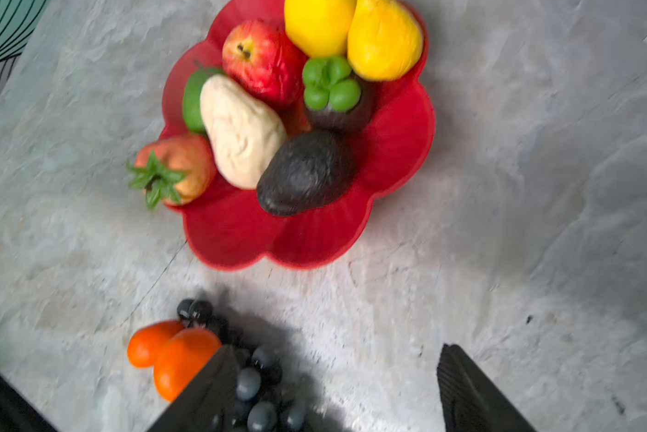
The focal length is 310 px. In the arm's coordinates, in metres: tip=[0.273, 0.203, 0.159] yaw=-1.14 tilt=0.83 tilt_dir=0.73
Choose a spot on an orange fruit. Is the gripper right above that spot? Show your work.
Orange fruit: at (149, 339)
Where the gripper would land: (394, 320)
Gap right in the image ~ -0.187 m
Gap up in the image ~ -0.014 m
Image right, in the arm's axes = (cos(yaw), sin(yaw)) = (cos(-1.14), sin(-1.14)) = (0.418, -0.909)
Image up, in the arm's axes = (-sin(yaw), cos(yaw)) = (0.909, 0.418)
Move = gap right * image right + gap up * image up = -0.187 * (0.418, -0.909) + (-0.014) * (0.909, 0.418) = (-0.091, 0.164) m
Target = tip + move = (0.273, 0.203) + (-0.091, 0.164) = (0.182, 0.367) m
Distance to move = sqrt((-0.091)**2 + 0.164**2) = 0.188 m
Lined up (within 0.02 m)? 0.188 >= 0.02, so no
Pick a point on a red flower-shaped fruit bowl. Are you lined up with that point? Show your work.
Red flower-shaped fruit bowl: at (232, 233)
Where the gripper would land: (394, 320)
Gap right in the image ~ -0.126 m
Gap up in the image ~ 0.062 m
Image right, in the arm's axes = (cos(yaw), sin(yaw)) = (cos(-1.14), sin(-1.14)) = (0.418, -0.909)
Image up, in the arm's axes = (-sin(yaw), cos(yaw)) = (0.909, 0.418)
Move = gap right * image right + gap up * image up = -0.126 * (0.418, -0.909) + 0.062 * (0.909, 0.418) = (0.004, 0.140) m
Target = tip + move = (0.273, 0.203) + (0.004, 0.140) = (0.277, 0.343) m
Distance to move = sqrt(0.004**2 + 0.140**2) = 0.140 m
Lined up (within 0.02 m)? 0.140 >= 0.02, so no
